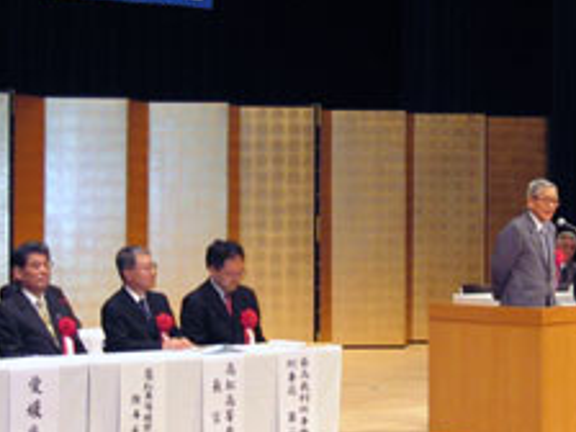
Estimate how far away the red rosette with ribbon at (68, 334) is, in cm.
660.9
